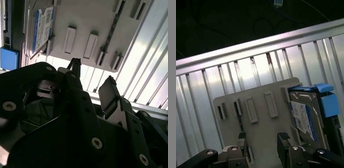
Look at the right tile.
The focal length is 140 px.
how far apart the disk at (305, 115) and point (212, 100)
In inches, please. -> I get 8.1 inches.
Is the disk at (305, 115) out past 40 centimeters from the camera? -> nope
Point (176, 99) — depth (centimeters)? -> Approximately 31.7 centimeters.
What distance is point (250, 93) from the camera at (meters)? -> Approximately 0.320 meters.
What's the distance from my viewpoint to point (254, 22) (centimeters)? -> Estimated at 115.9 centimeters.
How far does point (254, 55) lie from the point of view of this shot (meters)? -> It's roughly 0.334 meters from the lens.
